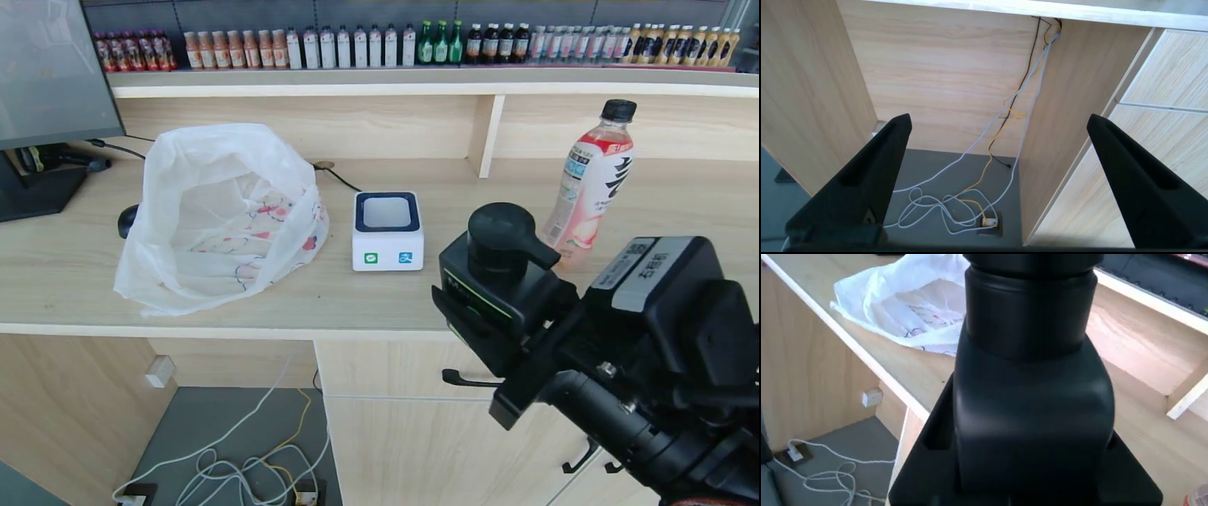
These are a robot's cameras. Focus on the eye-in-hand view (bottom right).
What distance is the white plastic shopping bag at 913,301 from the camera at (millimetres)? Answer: 541 millimetres
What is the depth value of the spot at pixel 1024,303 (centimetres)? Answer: 5.7 centimetres
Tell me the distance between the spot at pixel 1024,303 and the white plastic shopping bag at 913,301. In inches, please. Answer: 20.8 inches
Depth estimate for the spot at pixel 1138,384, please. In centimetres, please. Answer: 56.7 centimetres
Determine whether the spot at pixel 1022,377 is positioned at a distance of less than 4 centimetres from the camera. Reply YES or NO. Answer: NO
